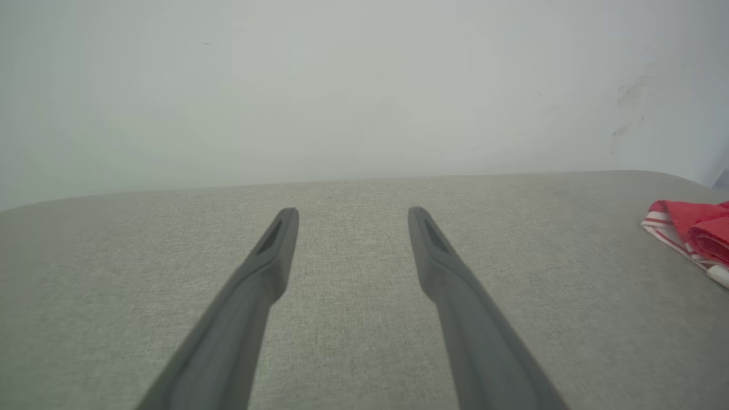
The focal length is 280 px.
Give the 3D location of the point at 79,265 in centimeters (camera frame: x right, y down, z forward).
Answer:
(-24.6, 6.0, 22.7)

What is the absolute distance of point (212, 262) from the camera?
0.773 ft

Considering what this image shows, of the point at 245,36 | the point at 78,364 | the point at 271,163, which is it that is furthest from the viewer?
the point at 271,163

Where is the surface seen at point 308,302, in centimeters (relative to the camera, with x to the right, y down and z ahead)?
(-4.2, 7.9, 20.4)

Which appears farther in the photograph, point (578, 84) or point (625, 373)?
point (578, 84)

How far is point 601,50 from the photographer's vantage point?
1.737 feet

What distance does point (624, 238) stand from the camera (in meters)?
0.290

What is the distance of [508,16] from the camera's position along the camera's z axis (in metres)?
0.472

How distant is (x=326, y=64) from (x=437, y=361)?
446 millimetres

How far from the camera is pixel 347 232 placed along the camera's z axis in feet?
0.921

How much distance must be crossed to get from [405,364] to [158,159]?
535 millimetres

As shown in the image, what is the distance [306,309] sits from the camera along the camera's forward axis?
0.199m

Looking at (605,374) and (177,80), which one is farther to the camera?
(177,80)

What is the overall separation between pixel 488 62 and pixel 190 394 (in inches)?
23.43

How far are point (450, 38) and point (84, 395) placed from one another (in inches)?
23.25

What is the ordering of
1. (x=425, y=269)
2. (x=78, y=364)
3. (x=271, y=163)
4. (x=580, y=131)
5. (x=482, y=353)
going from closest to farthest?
1. (x=482, y=353)
2. (x=425, y=269)
3. (x=78, y=364)
4. (x=271, y=163)
5. (x=580, y=131)

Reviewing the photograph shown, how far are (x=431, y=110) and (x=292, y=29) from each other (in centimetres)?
27.8

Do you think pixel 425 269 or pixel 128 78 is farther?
pixel 128 78

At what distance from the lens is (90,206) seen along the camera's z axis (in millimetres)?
317

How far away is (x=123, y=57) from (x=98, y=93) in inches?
2.99

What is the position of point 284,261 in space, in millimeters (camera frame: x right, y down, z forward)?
(-25, 20, 86)

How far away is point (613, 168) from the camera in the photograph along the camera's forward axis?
682 mm

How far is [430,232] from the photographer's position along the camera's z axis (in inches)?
3.71
